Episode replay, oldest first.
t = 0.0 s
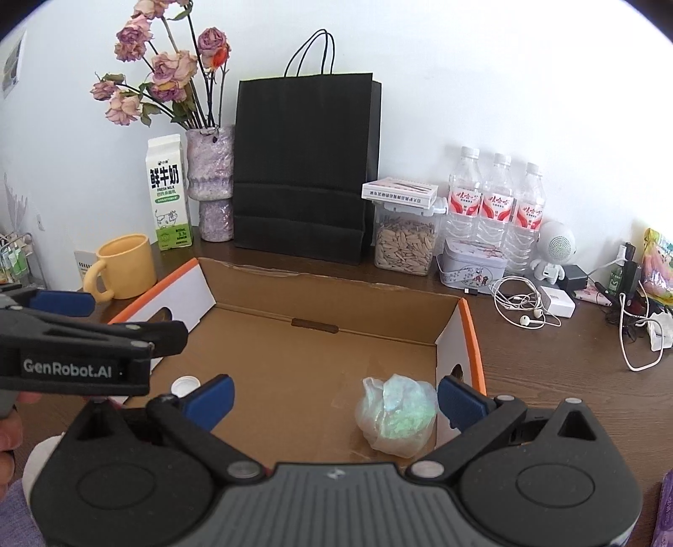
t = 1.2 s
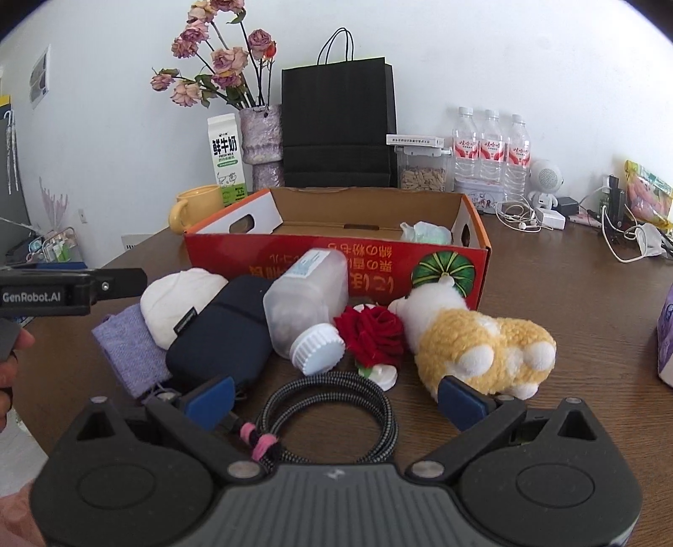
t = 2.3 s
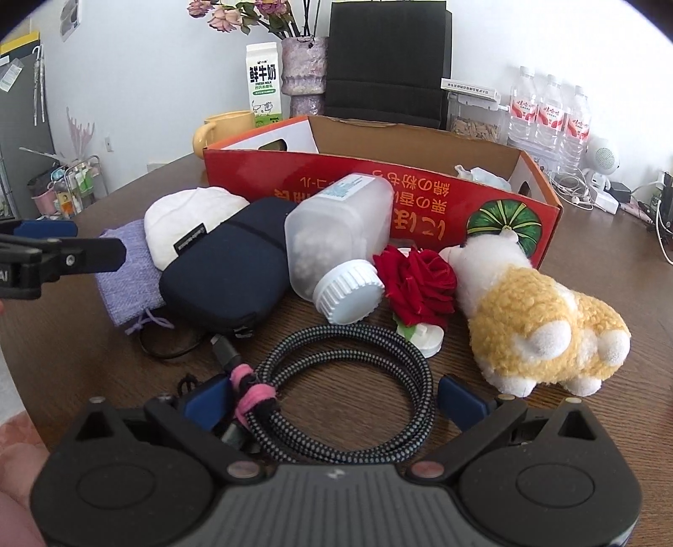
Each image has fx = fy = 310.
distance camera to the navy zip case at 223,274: 0.174 m.
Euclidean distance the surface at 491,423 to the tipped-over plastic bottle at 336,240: 0.124 m.
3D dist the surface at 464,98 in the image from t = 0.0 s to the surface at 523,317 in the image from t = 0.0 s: 0.395 m.
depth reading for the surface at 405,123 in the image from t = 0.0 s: 0.499 m.
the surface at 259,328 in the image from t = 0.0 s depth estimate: 0.373 m.
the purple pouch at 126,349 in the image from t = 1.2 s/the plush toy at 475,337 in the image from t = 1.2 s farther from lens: The purple pouch.
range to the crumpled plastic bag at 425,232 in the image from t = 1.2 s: 0.330 m.
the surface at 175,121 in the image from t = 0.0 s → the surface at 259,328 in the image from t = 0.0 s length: 0.460 m.
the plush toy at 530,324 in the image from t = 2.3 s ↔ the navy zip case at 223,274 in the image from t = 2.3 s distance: 0.163 m.
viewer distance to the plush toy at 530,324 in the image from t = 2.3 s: 0.119 m.
